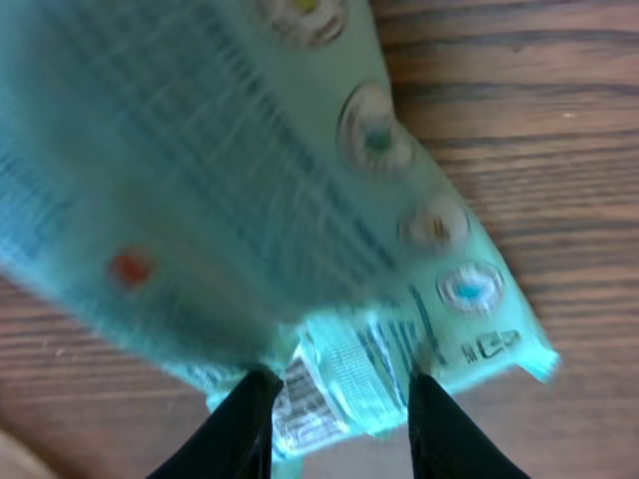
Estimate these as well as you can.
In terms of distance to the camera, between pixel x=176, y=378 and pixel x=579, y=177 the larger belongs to pixel x=176, y=378.
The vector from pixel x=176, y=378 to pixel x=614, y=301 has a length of 4.6 inches.
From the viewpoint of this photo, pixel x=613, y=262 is 3.9 inches away.
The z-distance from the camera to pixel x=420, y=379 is 3.4 inches.
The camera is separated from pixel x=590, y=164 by 3.5 inches.
